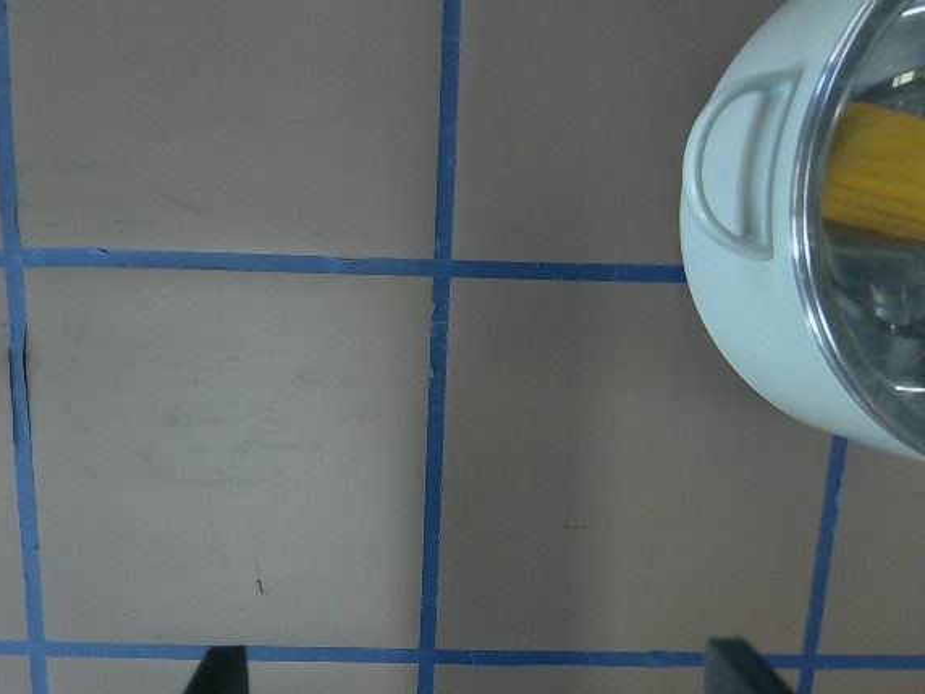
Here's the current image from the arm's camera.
lateral and vertical fingertip move to the lid (centimetres; count left and down as positive) = [-23.1, -7.2]
Gripper-view vertical move to the pot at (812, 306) = up
required lateral move for the pot = right
